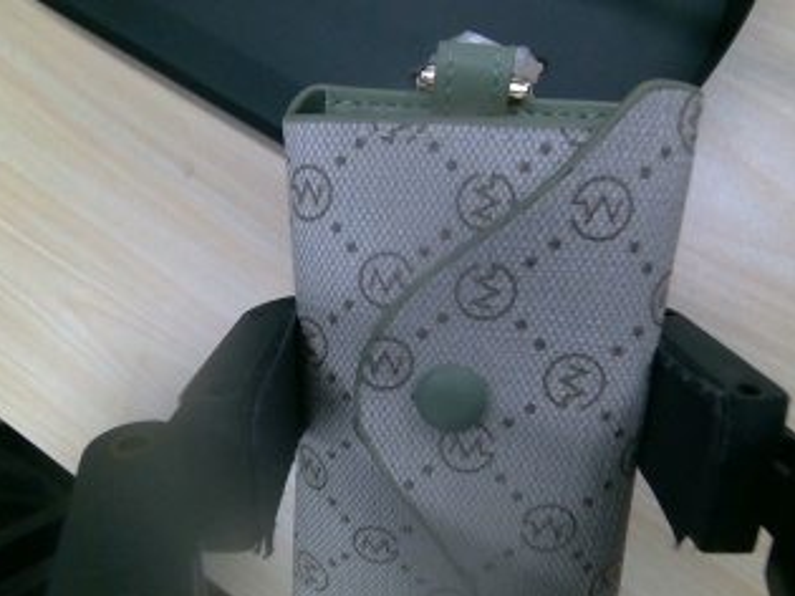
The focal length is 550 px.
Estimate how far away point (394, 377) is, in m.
0.08
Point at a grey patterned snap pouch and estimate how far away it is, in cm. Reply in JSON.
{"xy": [485, 205], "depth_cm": 7.0}
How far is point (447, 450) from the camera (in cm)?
7.9
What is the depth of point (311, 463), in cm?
8.6
